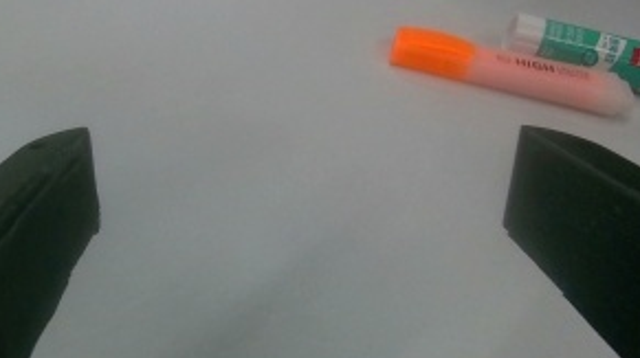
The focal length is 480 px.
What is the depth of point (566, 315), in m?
0.16
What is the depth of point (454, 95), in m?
0.24
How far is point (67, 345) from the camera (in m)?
0.14
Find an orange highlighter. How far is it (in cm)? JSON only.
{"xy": [432, 51], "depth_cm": 25.0}
